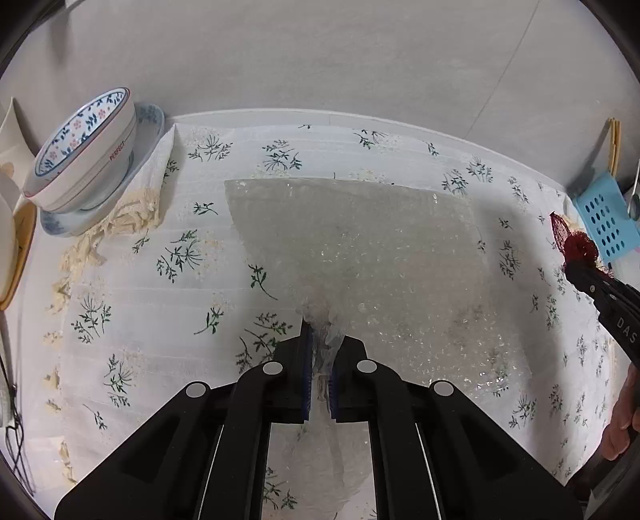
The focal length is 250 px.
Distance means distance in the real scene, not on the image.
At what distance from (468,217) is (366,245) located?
0.124m

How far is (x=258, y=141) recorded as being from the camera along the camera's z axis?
0.226 m

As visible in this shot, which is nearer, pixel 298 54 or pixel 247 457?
pixel 247 457

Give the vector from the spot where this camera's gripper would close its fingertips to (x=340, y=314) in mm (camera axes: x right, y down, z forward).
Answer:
(16, 1, 40)

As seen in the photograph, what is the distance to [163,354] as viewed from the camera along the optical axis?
14.5 centimetres

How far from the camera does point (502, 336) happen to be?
0.561 feet

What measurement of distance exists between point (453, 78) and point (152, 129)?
0.345m

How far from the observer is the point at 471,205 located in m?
0.224

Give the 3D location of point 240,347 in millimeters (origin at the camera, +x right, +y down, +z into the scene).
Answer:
(-52, 57, 154)

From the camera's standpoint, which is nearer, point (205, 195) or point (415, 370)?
point (415, 370)

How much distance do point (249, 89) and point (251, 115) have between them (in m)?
0.033

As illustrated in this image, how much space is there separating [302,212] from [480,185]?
0.220 meters

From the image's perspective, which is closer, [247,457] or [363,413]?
[247,457]

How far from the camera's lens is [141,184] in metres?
0.156

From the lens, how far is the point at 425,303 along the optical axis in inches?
7.04

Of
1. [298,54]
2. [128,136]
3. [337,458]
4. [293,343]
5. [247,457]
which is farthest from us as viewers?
[298,54]

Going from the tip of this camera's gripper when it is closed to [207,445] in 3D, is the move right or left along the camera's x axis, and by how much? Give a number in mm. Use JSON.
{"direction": "left", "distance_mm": 33}

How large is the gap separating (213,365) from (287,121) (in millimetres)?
249

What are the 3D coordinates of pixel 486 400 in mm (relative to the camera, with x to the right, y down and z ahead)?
(144, 117, 148)

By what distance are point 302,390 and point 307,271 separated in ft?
0.374

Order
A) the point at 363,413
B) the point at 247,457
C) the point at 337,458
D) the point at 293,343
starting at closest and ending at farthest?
the point at 247,457
the point at 363,413
the point at 293,343
the point at 337,458

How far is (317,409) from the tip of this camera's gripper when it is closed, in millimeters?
64

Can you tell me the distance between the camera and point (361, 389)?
0.073m

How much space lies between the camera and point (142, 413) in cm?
12.4

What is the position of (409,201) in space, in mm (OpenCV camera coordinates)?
(85, -58, 214)

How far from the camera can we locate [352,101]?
239 millimetres

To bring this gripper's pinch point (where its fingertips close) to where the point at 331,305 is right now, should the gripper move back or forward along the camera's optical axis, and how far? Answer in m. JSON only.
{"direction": "forward", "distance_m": 0.042}
